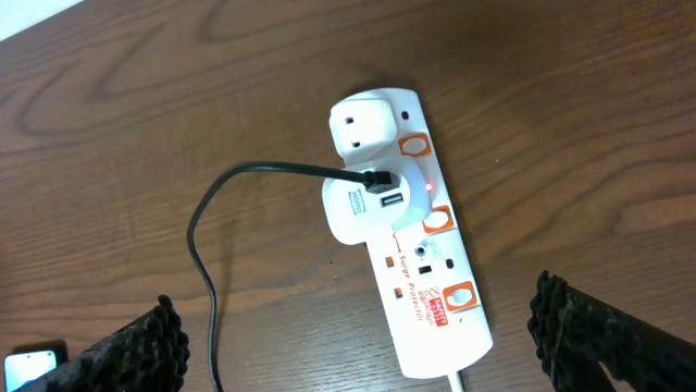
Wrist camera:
How should I move, left or right, to get my gripper in line with the phone?
Options: left | right
Answer: left
Along the approach axis only, how far from the fingertips to the phone?
Options: 175 mm | 77 mm | 116 mm
Answer: 175 mm
In the wrist-mounted camera's frame, is an up or a down shift needed to point at the phone?
Options: up | down
Answer: down
hand lined up w/ the plug at column 365, row 212 to within 18 mm?
Options: No | Yes
Answer: No
